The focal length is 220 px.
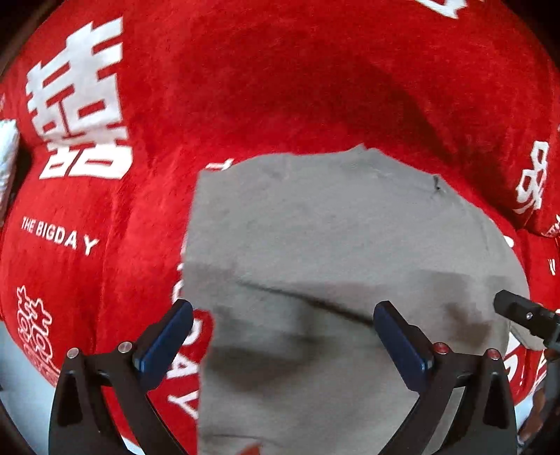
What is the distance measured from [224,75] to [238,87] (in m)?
0.024

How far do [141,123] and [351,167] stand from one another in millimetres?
306

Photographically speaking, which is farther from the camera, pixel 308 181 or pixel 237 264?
pixel 308 181

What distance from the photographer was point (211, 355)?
0.494ft

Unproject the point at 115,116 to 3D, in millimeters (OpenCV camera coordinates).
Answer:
(-266, -196, 227)

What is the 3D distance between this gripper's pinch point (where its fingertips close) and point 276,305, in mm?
43

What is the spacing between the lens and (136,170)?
0.872 ft

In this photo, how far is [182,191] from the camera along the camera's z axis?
24.2cm

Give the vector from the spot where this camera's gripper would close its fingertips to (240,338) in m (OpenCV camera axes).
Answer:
(-0.032, 0.045, 0.026)

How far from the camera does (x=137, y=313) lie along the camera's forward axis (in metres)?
0.181

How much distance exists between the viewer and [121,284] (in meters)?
0.194

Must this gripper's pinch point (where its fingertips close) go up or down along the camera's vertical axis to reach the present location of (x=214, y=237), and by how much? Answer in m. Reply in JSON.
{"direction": "up", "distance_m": 0.035}

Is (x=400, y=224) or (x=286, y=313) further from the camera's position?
(x=400, y=224)

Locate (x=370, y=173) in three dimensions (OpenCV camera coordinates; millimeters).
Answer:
(106, -77, 234)

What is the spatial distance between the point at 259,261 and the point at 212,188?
9.3 cm

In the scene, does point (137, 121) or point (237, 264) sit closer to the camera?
point (237, 264)

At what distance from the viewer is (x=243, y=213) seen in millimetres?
202

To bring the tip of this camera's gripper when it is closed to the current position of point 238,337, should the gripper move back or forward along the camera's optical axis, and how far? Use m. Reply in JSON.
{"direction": "forward", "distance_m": 0.027}

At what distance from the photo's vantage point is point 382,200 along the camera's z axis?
21.9 centimetres

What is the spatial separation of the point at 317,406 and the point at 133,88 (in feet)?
1.418

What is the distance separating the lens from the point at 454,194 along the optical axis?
23.1cm

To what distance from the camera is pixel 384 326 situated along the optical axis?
0.095 m

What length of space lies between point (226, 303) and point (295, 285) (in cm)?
6.0

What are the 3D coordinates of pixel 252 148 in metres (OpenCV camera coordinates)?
(-0.038, -0.117, 0.266)

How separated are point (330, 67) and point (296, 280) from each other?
0.718 feet
